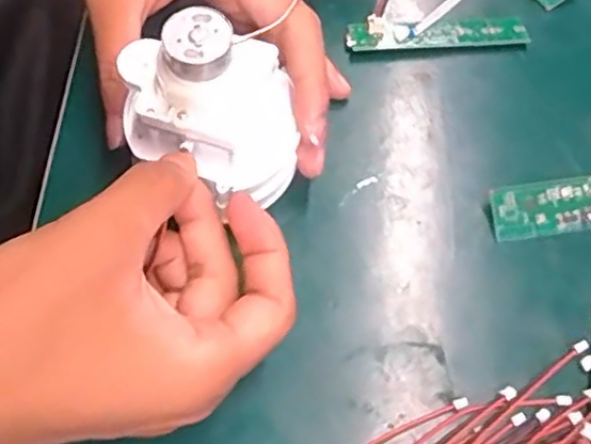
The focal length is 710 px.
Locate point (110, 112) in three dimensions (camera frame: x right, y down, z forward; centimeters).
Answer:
(-7.8, -4.6, 28.8)

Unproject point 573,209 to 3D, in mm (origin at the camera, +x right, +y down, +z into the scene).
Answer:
(114, -6, 308)

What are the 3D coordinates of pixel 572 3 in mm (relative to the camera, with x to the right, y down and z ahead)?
(134, -108, 359)

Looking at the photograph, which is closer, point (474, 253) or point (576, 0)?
point (474, 253)

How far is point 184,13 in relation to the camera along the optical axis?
0.239 metres

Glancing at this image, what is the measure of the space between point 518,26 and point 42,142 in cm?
23.5

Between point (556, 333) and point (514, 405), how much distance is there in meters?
0.034

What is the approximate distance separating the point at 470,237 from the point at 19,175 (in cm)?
20.6

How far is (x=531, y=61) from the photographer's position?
34.4 centimetres

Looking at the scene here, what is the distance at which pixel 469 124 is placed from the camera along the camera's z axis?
0.326 m

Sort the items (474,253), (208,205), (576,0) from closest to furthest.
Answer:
(208,205), (474,253), (576,0)

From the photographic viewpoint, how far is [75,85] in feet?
1.077

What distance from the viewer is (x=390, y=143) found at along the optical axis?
0.319 metres

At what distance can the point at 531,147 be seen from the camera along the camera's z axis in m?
0.320

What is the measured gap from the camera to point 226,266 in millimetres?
256

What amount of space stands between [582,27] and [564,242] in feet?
0.383

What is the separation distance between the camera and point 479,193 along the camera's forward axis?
30.9 centimetres

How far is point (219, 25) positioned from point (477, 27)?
0.157 meters

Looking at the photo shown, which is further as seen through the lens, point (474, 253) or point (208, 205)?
point (474, 253)

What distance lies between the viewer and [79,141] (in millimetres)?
319

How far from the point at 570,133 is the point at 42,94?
0.245m

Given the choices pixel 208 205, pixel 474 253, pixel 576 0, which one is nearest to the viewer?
pixel 208 205
